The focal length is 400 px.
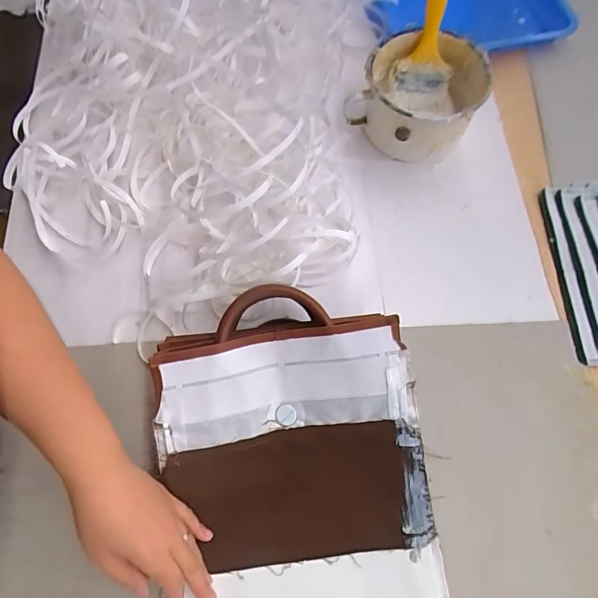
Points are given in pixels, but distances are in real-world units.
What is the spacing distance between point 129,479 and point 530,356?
429mm

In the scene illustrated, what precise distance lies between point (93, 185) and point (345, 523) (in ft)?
1.589

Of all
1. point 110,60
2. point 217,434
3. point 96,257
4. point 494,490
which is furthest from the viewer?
point 110,60

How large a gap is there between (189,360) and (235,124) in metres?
0.308

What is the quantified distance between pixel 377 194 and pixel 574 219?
245mm

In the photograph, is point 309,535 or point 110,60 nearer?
point 309,535

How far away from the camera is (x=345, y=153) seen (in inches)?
20.72

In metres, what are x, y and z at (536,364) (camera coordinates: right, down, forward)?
(0.269, 0.074, 0.459)

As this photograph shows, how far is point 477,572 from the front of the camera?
15.46 inches

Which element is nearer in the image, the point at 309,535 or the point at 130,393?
the point at 309,535

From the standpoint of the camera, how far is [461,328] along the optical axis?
47.3 cm

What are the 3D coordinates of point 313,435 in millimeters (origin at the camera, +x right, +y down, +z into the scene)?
(14, 132, 389)

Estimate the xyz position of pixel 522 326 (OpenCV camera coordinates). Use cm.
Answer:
(26.0, 3.2, 47.0)

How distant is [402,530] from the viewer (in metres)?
0.378

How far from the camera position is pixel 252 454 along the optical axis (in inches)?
15.15

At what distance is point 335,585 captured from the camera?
0.367m

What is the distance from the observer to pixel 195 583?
34.0cm

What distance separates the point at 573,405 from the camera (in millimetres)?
440

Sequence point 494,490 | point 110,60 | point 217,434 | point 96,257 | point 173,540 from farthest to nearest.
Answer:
1. point 110,60
2. point 96,257
3. point 494,490
4. point 217,434
5. point 173,540

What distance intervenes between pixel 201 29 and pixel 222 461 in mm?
608

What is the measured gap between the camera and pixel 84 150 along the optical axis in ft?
1.747

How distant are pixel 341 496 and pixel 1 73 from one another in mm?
1023
